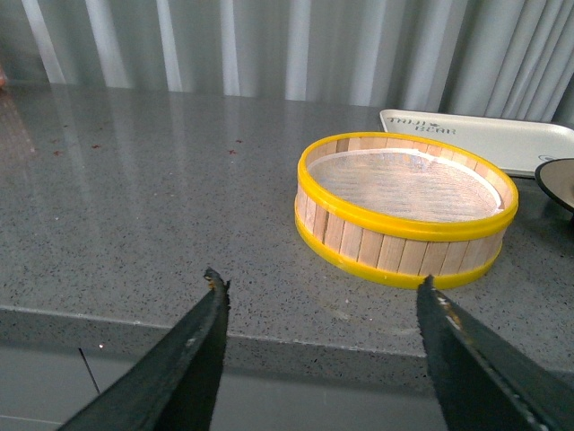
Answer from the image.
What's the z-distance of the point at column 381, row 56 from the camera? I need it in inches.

29.1in

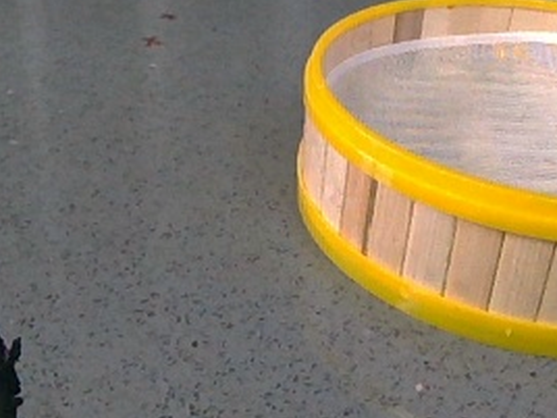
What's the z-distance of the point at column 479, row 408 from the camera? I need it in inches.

11.3in

